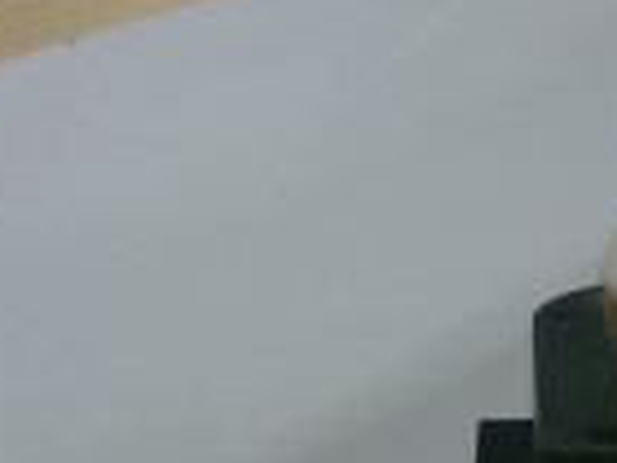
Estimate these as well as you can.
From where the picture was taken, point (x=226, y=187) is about 12 in away.
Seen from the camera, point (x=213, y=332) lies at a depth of 10 in.
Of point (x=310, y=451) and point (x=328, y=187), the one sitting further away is point (x=328, y=187).
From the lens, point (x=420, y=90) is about 14 in away.
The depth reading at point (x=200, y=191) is 12 in.
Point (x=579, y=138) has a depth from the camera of 13 in.
